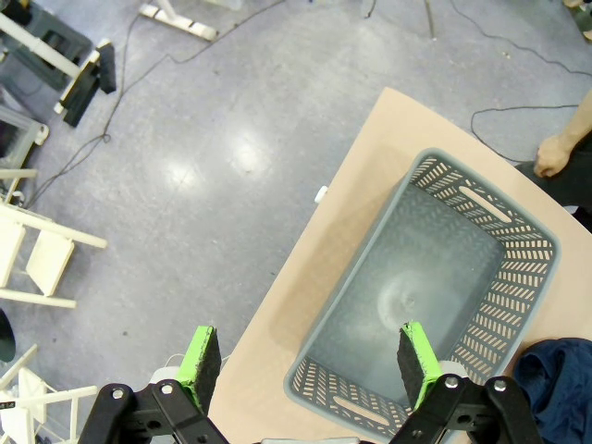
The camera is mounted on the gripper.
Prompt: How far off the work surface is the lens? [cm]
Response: 44.9

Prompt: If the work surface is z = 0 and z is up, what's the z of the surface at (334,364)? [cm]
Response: 0.0

